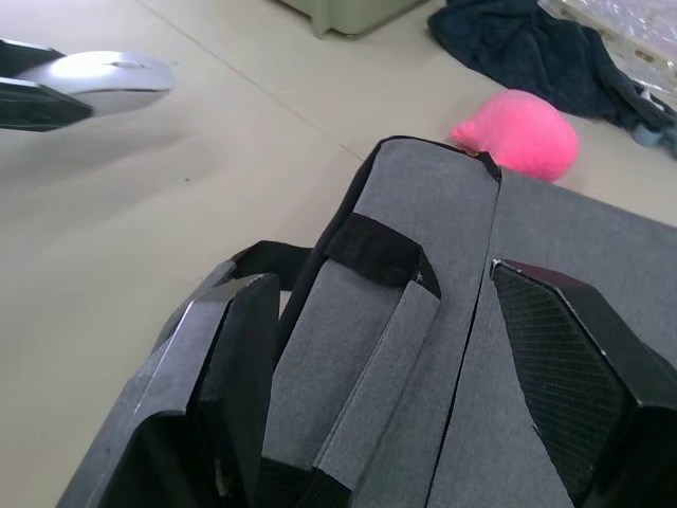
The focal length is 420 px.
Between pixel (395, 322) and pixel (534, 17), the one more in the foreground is pixel (395, 322).
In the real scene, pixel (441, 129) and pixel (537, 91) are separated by 134 millimeters, point to point.
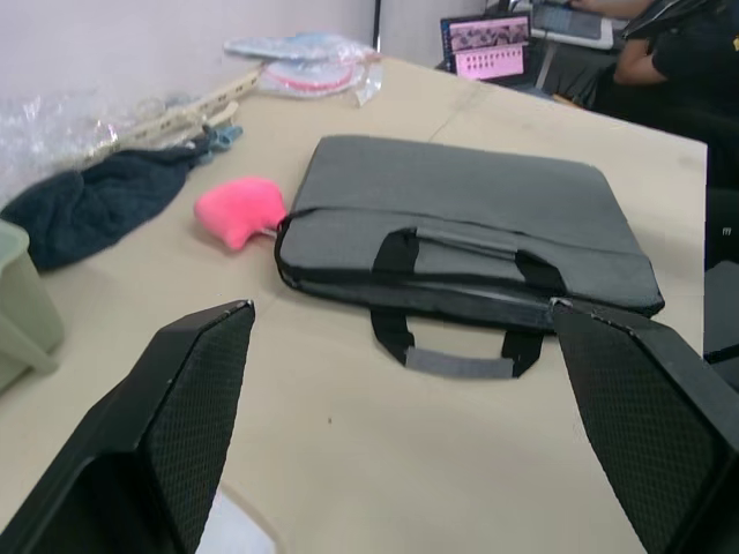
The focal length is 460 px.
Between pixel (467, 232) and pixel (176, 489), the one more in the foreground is pixel (176, 489).
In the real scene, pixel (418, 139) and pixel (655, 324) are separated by 675 millimeters, point to point.
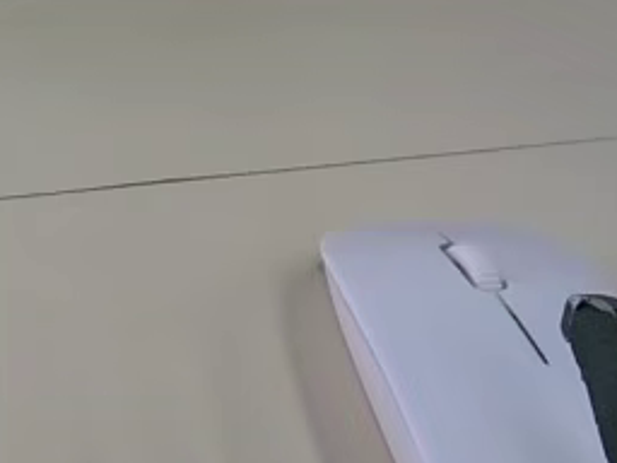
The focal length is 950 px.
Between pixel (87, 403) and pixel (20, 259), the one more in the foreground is pixel (87, 403).
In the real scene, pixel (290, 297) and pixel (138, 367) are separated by 39 millimeters, point to point.
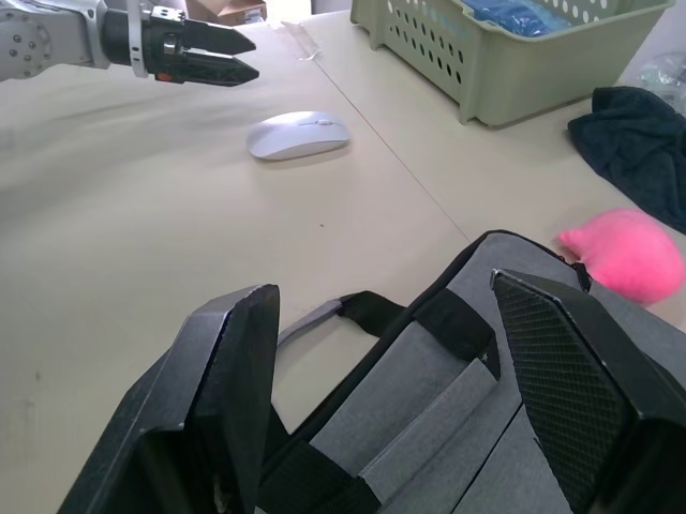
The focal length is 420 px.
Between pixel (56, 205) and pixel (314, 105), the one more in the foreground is pixel (56, 205).
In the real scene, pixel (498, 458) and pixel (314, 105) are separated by 428 millimeters, point to point.
